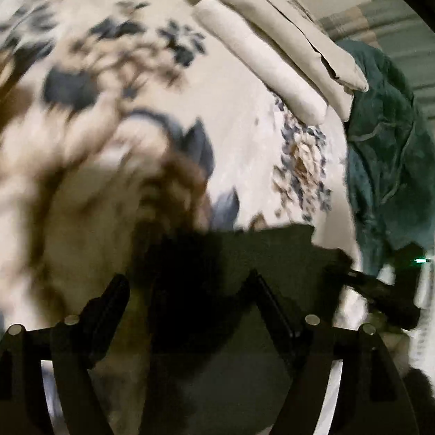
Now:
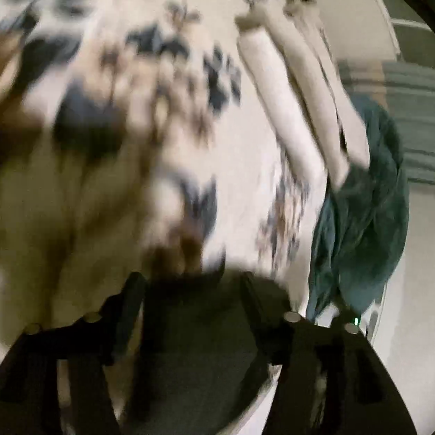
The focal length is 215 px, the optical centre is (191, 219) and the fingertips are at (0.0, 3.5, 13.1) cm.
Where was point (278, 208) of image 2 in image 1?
[291, 152]
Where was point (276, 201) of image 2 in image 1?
[286, 145]
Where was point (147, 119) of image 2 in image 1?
[116, 78]
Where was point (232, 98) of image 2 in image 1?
[199, 53]
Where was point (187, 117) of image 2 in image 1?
[154, 71]
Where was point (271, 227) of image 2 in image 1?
[288, 171]
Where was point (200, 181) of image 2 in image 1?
[183, 119]
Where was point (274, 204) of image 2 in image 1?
[284, 147]
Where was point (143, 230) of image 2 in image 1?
[129, 162]
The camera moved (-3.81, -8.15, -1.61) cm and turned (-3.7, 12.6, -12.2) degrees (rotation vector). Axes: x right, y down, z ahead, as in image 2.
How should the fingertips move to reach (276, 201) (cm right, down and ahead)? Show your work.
Match in image 1: (286, 145)
Lens distortion: too large to triangulate
Depth by eye ≈ 33.1 cm
Right of the camera ≈ 13.9 cm
Down from the camera ≈ -2.9 cm
Offset = (right, down, depth) − fingertips = (13.9, -2.9, 33.1) − (0.0, 3.5, 13.1) = (13.9, -6.4, 20.0) cm
If I closed now, would that point be between the fingertips? no
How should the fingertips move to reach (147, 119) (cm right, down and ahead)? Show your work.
Match in image 1: (116, 78)
Lens distortion: too large to triangulate
Depth by eye ≈ 15.4 cm
Right of the camera ≈ -3.5 cm
Down from the camera ≈ -7.9 cm
Offset = (right, down, depth) − fingertips = (-3.5, -7.9, 15.4) − (0.0, 3.5, 13.1) = (-3.5, -11.4, 2.3) cm
If I closed now, would that point be between the fingertips? no
